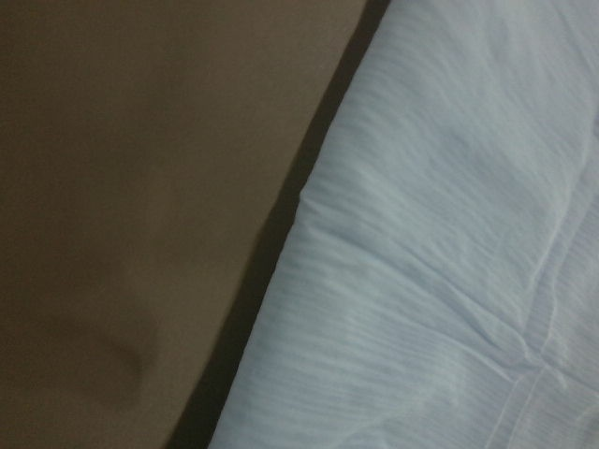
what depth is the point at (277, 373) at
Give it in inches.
The point at (277, 373) sits about 7.3 in away.

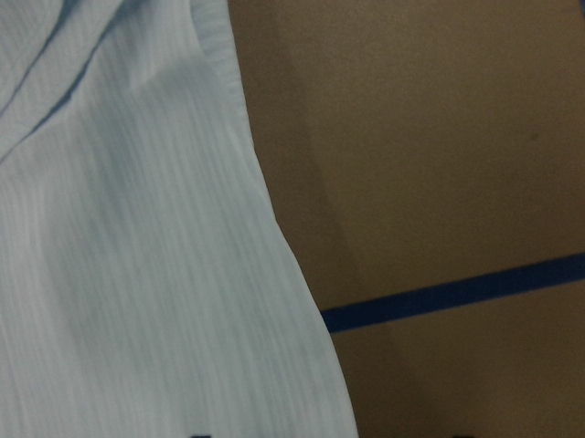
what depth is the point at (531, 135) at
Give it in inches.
The point at (531, 135) sits about 6.3 in away.

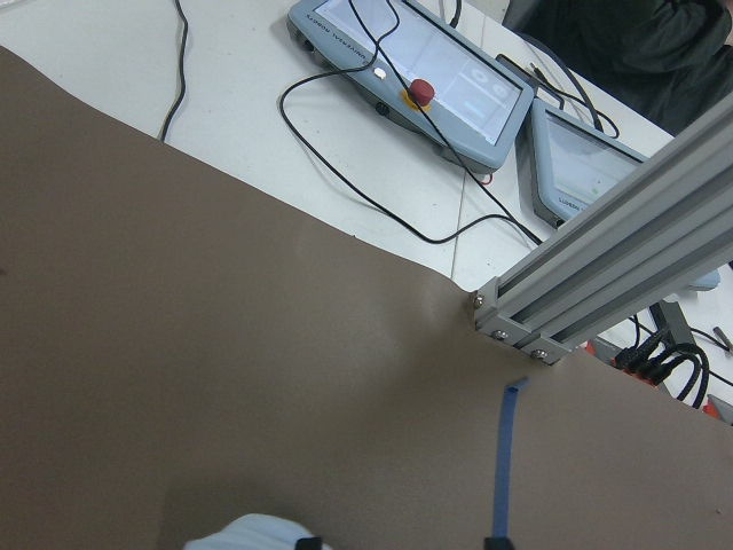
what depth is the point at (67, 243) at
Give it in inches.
The point at (67, 243) sits about 10.3 in away.

